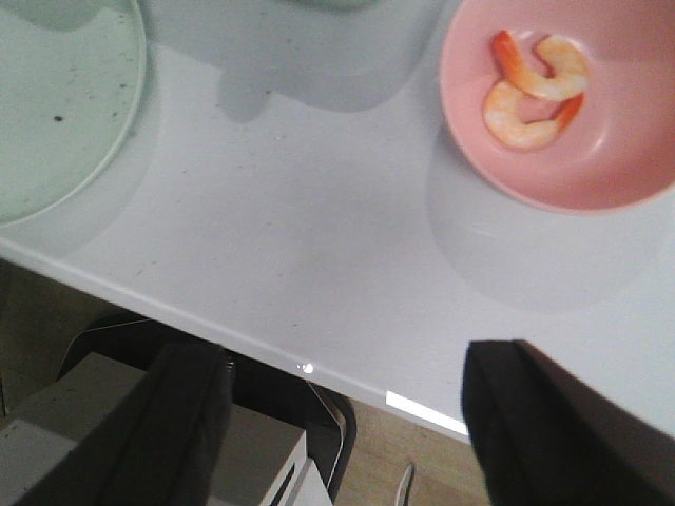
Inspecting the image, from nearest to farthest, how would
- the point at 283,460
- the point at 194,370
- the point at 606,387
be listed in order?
the point at 194,370
the point at 606,387
the point at 283,460

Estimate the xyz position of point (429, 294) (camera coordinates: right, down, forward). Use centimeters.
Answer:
(5.4, 3.1, 29.5)

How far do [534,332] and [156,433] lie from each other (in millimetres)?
249

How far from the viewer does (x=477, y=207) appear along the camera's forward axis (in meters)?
0.299

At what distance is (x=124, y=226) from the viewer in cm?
30.3

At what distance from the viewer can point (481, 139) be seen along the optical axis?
0.288 meters

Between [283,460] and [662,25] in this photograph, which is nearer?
[662,25]

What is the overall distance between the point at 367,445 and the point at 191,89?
3.096ft

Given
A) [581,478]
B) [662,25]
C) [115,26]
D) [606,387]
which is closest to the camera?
[581,478]

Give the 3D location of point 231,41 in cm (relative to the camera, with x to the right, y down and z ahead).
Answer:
(-6.2, -11.9, 31.3)

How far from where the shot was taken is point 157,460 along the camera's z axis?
80mm

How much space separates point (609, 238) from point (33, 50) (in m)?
0.352

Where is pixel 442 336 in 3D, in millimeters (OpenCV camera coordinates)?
(61, 54, 292)

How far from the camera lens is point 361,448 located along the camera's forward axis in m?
1.085

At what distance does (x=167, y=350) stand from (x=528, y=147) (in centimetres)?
24.1

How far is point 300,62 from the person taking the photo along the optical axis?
311 mm

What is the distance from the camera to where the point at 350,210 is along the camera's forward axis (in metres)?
0.301

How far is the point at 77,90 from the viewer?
12.07 inches

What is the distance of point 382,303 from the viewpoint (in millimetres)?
295

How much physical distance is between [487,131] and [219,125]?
154mm

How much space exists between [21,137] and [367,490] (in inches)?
39.24

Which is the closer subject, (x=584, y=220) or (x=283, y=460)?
(x=584, y=220)

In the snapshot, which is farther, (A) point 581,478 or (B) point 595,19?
(B) point 595,19
